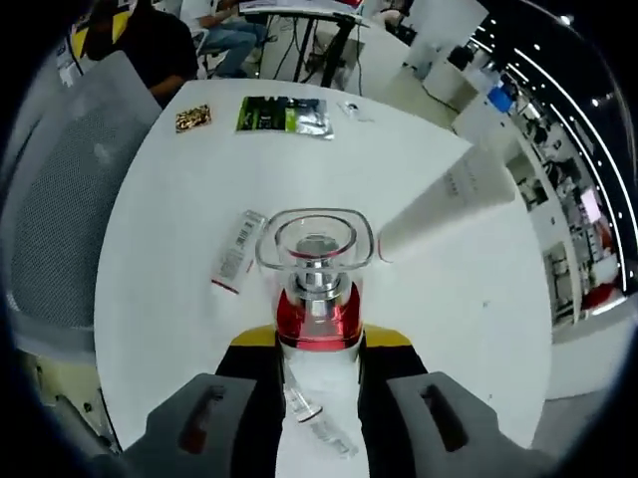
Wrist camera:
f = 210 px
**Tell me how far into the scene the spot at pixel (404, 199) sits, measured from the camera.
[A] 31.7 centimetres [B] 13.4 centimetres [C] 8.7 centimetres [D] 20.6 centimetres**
[A]

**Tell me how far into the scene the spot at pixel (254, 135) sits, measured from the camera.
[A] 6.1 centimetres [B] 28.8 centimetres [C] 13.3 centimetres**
[B]

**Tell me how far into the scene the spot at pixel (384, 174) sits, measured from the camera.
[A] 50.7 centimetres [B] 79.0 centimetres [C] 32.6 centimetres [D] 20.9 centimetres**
[C]

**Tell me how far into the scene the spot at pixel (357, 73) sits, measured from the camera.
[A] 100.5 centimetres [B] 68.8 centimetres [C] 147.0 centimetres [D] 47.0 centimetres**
[C]

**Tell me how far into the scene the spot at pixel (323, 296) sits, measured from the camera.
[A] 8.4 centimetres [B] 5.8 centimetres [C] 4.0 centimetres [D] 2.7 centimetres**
[A]

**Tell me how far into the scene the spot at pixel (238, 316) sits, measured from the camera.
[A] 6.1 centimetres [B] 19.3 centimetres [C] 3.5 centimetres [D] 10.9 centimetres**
[B]

